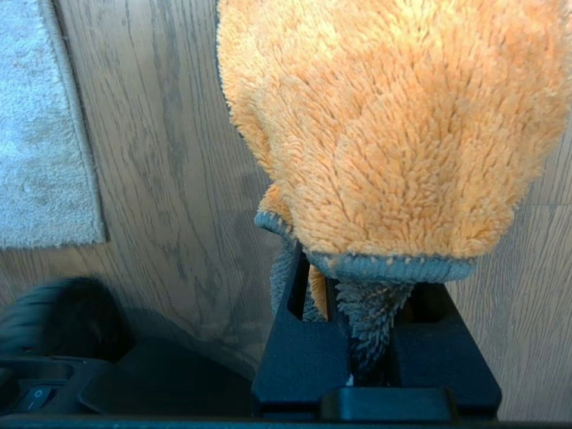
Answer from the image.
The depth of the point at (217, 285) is 0.528 metres.
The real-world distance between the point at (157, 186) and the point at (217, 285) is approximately 0.151 metres.
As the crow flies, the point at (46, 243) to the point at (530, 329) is 0.651 metres.
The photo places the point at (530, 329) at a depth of 0.502 metres.
